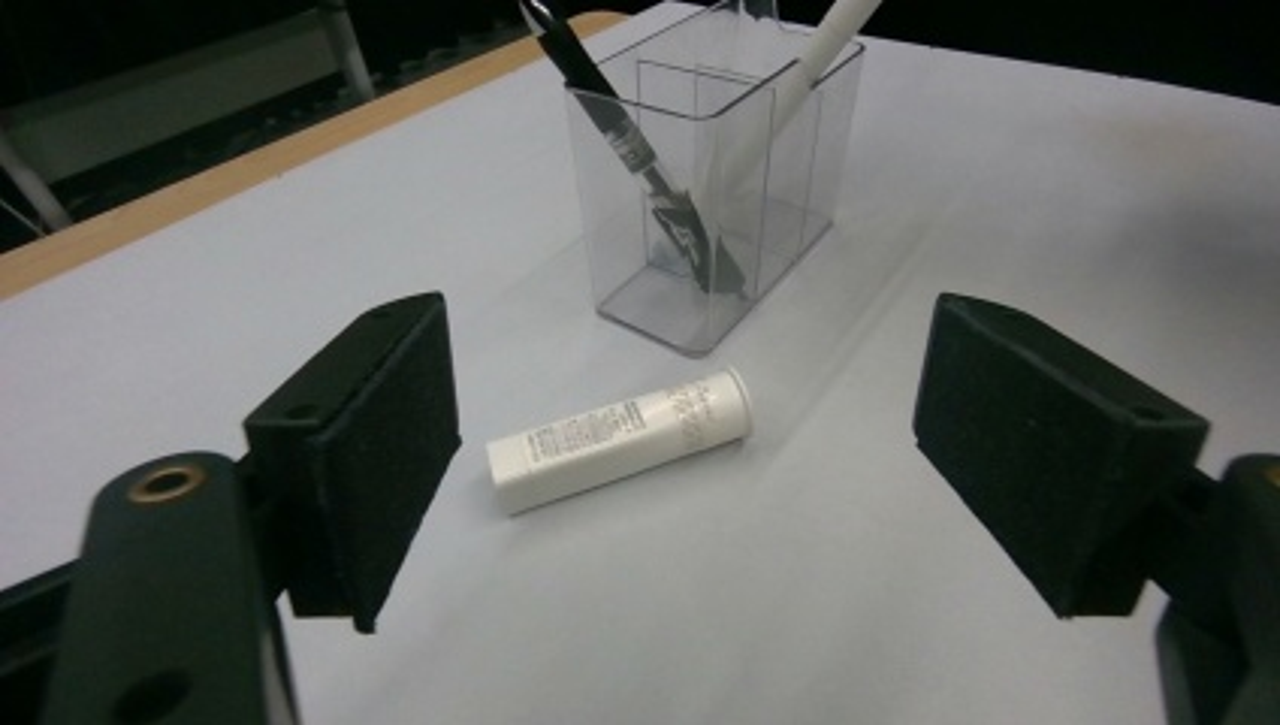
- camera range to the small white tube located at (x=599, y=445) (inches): 8.4
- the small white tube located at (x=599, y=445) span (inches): 3.4
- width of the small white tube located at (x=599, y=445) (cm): 2.3
